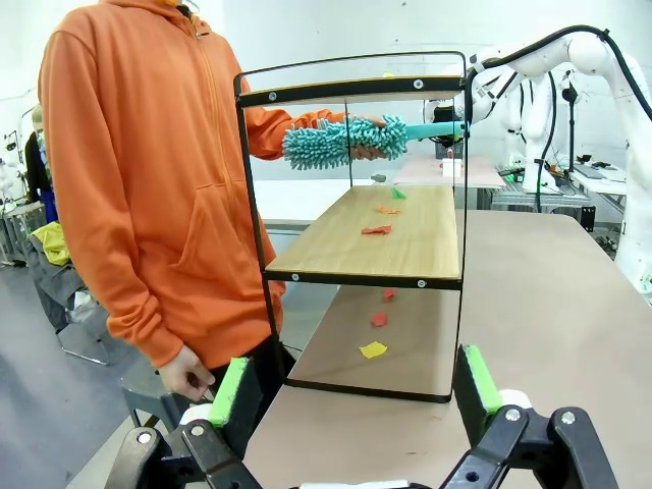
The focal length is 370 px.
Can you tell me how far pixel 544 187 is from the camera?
1791mm

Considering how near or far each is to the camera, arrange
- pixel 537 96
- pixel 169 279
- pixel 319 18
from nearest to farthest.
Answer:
pixel 169 279
pixel 537 96
pixel 319 18

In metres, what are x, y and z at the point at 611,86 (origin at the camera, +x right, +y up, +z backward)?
(0.705, 0.448, -0.661)

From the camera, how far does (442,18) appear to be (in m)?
2.800

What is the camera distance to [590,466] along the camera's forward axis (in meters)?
0.065

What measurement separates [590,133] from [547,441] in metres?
3.844

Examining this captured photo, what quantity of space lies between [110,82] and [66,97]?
65mm

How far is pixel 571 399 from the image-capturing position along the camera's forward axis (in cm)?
35.7

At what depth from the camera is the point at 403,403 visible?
0.398 metres

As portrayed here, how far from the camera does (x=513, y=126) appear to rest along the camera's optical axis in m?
2.338

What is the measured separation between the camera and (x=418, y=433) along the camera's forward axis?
13.99 inches

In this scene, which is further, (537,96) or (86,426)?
(537,96)

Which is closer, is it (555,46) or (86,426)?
(555,46)

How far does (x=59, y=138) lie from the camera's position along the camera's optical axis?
1.149 feet

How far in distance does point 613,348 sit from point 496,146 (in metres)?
3.105

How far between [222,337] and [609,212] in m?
3.976

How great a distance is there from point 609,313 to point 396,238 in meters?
0.419

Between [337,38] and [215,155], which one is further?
[337,38]

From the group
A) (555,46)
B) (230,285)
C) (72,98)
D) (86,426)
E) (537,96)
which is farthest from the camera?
(537,96)

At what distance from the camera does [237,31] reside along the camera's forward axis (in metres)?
1.851

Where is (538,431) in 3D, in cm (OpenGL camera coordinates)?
(5.8, -4.7, -8.5)

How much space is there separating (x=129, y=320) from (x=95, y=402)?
155.0 cm

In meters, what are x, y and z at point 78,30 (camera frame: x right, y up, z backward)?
(-0.336, 0.307, -0.328)
